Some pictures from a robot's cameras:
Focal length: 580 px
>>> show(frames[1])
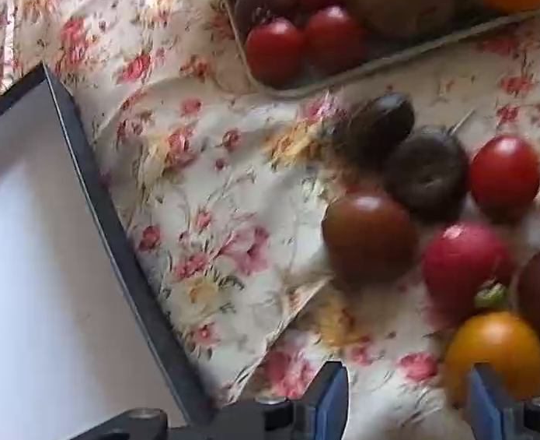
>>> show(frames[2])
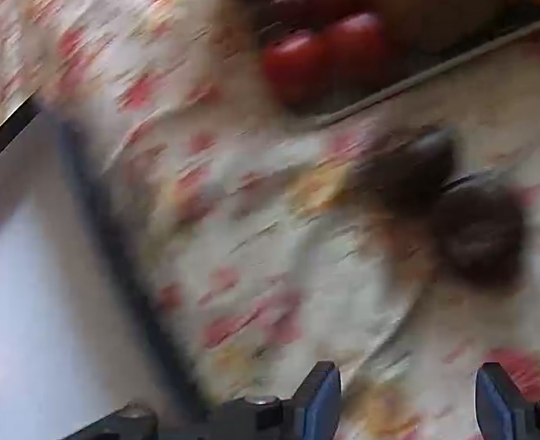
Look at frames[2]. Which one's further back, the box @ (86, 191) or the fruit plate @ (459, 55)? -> the box
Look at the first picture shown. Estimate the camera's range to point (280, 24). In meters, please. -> 0.292 m
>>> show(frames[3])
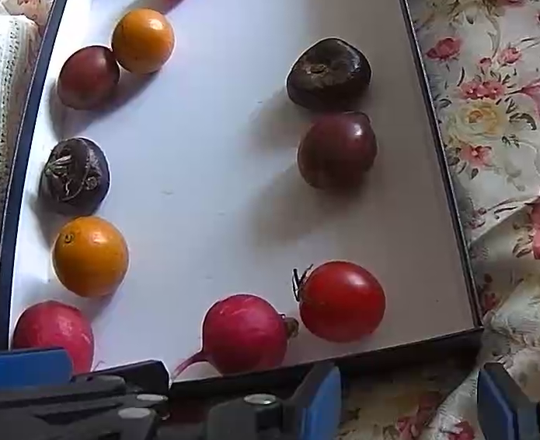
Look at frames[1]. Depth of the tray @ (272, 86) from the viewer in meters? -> 0.301 m
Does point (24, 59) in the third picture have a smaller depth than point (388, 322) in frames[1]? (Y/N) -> N
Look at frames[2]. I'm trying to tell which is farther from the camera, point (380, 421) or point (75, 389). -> point (75, 389)
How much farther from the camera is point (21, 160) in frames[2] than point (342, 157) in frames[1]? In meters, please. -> 0.093 m
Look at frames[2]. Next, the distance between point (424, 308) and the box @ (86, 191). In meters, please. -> 0.189 m
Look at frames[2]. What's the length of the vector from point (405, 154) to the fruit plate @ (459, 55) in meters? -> 0.064 m
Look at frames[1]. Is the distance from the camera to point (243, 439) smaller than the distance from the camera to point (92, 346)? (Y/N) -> Y
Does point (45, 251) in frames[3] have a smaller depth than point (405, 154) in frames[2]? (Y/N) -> N
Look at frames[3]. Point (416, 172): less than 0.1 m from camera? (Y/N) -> N
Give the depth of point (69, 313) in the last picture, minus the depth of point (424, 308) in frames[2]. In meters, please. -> 0.041 m
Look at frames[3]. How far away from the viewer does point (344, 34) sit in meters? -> 0.304 m
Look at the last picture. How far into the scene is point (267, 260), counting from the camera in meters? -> 0.257 m
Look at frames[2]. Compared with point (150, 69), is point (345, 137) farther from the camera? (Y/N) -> N
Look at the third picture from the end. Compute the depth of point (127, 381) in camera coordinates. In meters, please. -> 0.275 m
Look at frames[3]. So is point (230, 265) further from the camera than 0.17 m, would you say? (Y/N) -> Y
